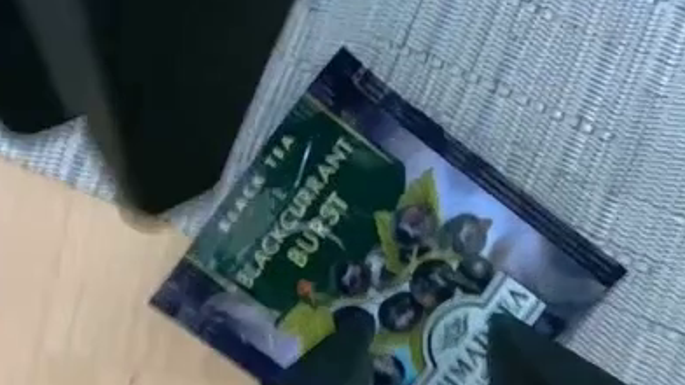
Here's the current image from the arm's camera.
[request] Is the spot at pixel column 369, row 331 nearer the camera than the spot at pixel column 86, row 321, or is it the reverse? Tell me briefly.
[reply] Looks like the spot at pixel column 369, row 331.
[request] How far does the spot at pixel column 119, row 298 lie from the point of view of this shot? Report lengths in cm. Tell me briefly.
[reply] 12.1 centimetres.
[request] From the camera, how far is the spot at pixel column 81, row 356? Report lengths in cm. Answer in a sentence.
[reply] The spot at pixel column 81, row 356 sits about 12.0 centimetres away.
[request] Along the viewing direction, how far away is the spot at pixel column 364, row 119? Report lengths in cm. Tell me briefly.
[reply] Around 11.8 centimetres.
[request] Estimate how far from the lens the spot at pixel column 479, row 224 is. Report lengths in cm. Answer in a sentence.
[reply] It's about 11.5 centimetres away.
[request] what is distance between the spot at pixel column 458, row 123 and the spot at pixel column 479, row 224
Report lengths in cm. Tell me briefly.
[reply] Approximately 2.3 centimetres.
